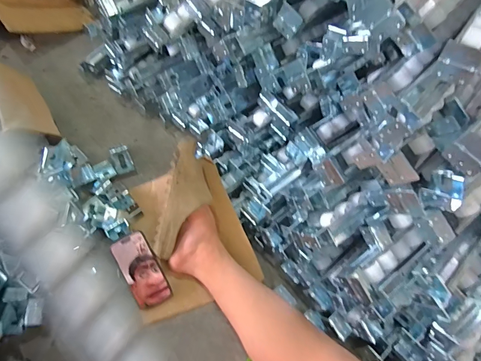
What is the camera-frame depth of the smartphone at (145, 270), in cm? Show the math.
Opposite edges: (124, 237), (159, 305)
Real span parallel to the image plane ≈ 15.5 cm
Apparent span = √((159 − 124)² + (305 − 237)²) = 76 px
Focal length ≈ 340 px
Distance = focal length × real span / apparent span = 340 × 15.5 / 76 = 69.3 cm
